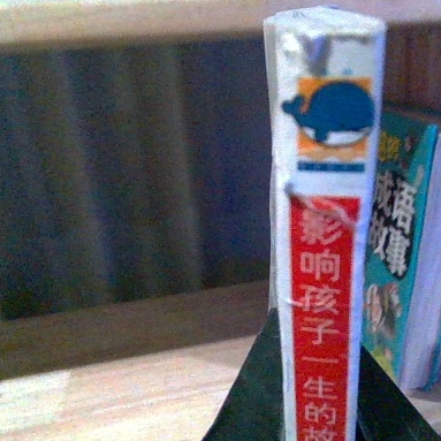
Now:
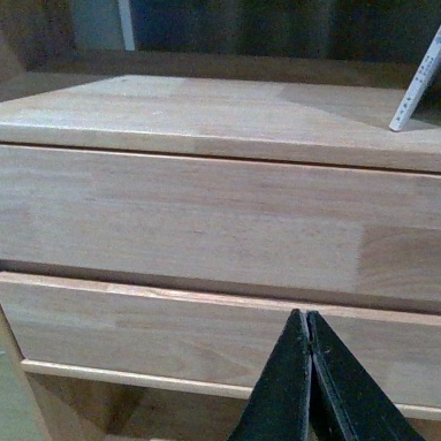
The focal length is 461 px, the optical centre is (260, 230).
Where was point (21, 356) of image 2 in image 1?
out of view
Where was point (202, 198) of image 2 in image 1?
out of view
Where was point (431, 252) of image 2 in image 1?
out of view
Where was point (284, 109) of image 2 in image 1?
[190, 407]
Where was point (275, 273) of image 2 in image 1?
out of view
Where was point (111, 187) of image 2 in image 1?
out of view
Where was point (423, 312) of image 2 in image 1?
out of view
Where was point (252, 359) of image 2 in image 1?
out of view
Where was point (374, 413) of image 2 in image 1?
on the gripper
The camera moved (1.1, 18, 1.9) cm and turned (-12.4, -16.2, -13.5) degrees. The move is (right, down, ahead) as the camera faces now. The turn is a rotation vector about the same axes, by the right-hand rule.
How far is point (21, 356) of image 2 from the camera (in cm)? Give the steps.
Match in image 1: out of view, so can't triangulate
Estimated depth ~ 57.2 cm
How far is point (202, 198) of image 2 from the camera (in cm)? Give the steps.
Match in image 1: out of view, so can't triangulate
Estimated depth ~ 40.8 cm
